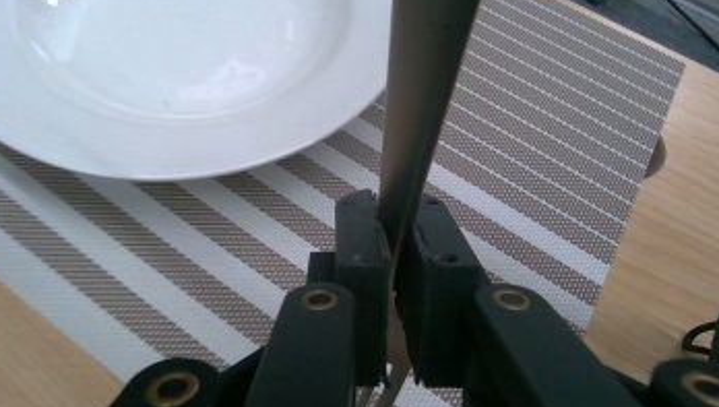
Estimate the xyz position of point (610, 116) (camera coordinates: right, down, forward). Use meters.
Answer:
(0.134, -0.046, 0.242)

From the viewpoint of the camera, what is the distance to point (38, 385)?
0.508ft

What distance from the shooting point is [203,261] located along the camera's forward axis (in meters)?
0.181

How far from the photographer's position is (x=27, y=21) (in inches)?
7.75

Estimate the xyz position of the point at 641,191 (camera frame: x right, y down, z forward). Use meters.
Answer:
(0.139, -0.006, 0.224)

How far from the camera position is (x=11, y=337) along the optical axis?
16.0cm

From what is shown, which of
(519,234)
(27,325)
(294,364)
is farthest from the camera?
(519,234)

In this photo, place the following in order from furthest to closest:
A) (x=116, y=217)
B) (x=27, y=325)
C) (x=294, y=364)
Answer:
(x=116, y=217) > (x=27, y=325) > (x=294, y=364)

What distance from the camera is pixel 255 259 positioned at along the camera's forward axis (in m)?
0.184

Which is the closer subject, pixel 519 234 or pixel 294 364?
pixel 294 364

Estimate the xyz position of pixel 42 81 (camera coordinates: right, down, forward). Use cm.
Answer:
(-13.1, -5.0, 18.0)

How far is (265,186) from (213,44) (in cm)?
8.4

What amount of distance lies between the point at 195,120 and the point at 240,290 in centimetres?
7.4

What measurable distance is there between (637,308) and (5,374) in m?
0.250

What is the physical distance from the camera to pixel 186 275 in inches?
7.00

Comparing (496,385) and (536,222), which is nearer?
(496,385)

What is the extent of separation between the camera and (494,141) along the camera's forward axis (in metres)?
0.226

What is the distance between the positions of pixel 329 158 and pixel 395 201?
0.433ft

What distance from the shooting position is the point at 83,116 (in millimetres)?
173

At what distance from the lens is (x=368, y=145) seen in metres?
0.215

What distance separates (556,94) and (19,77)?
0.831 ft

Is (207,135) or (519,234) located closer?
(207,135)

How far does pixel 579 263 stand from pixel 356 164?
109mm
